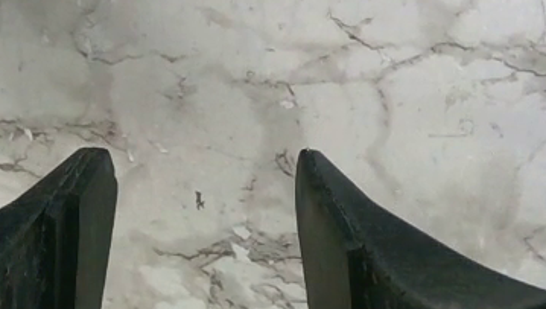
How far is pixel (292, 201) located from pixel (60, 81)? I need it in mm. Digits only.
131
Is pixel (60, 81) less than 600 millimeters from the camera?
Yes.
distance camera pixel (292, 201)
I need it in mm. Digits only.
327
